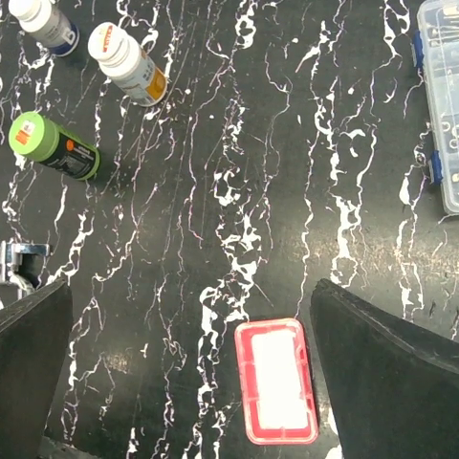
Q: When the orange-labelled bottle at <126, 64> is spotted after the blue-labelled bottle at <43, 21> during a straight side-to-side glance across the photo, toward which side, right or left, is the glance moving? Answer in JSON.
A: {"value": "right"}
Q: Working left-to-right across the frame, which of the shiny metal fitting and the orange-labelled bottle at <126, 64> gets handled last, the orange-labelled bottle at <126, 64> or the shiny metal fitting? Answer in JSON.
A: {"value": "the orange-labelled bottle"}
